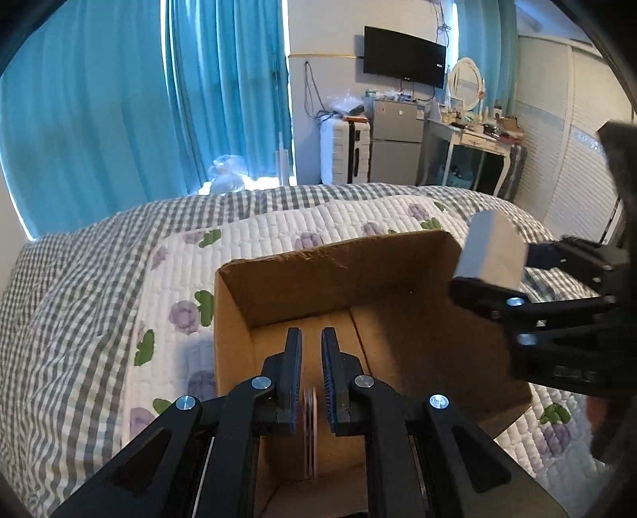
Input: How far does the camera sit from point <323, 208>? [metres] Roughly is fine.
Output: approx. 0.38 m
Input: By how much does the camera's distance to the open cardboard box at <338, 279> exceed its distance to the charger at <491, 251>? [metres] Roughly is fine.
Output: approx. 0.12 m
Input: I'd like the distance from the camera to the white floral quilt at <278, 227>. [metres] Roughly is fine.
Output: approx. 0.36 m
